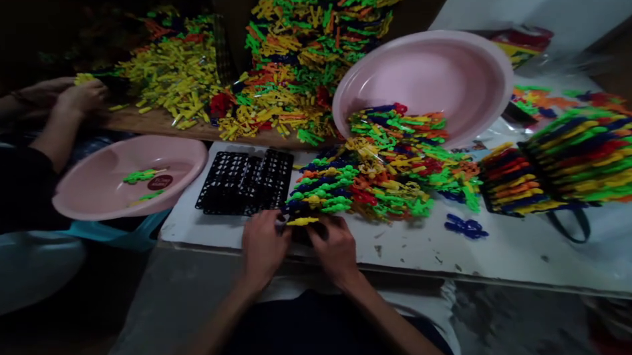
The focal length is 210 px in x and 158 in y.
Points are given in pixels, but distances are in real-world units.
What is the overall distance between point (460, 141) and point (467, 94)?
0.494 feet

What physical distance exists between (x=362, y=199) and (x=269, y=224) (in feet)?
0.674

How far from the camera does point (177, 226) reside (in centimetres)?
42.7

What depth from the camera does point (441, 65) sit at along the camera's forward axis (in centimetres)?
45.8

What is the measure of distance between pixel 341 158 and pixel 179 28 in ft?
2.840

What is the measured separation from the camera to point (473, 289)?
0.958m

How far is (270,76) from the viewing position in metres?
0.605

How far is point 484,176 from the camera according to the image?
0.551m

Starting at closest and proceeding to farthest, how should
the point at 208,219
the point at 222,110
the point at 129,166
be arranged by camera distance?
the point at 208,219, the point at 222,110, the point at 129,166

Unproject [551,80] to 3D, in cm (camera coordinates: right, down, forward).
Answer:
(91.8, -50.9, 82.6)

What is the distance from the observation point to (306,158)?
21.12 inches

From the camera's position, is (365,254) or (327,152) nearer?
(365,254)

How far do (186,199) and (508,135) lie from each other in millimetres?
918

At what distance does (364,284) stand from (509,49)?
118.2 centimetres

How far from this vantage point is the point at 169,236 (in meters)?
0.418

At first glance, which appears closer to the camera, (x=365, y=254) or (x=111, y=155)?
(x=365, y=254)

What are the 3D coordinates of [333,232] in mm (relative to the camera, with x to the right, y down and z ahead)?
(28, 120, 376)

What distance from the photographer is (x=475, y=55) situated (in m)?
0.389

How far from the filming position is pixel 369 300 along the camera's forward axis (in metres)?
0.350

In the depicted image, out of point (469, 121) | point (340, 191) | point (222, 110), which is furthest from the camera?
point (222, 110)

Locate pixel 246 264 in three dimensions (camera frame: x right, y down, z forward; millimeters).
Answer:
(-110, 179, 354)

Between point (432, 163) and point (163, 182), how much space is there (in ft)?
2.377
